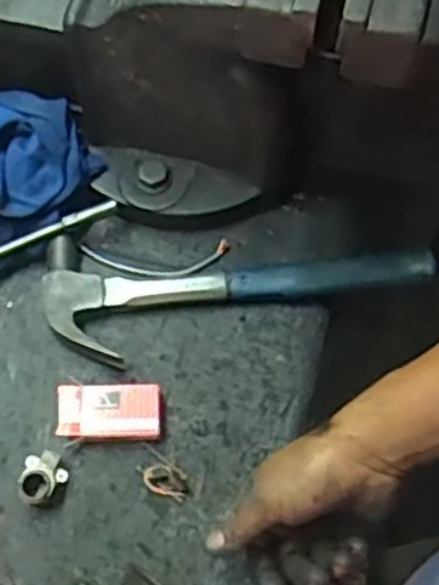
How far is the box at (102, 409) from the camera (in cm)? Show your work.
Opposite edges: (56, 412), (163, 412)
Real span across the line of sight ≈ 8.6 cm
Span in pixels = 163 - 56 = 107 px
Focal length ≈ 840 px
Depth = focal length · real span / span in pixels = 840 · 8.6 / 107 = 67.5 cm
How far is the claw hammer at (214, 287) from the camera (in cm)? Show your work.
Opposite edges: (41, 292), (434, 275)
Real span across the line of sight ≈ 33.4 cm
Span in pixels = √((434 - 41)² + (292 - 275)²) = 393 px
Depth = focal length · real span / span in pixels = 840 · 33.4 / 393 = 71.4 cm
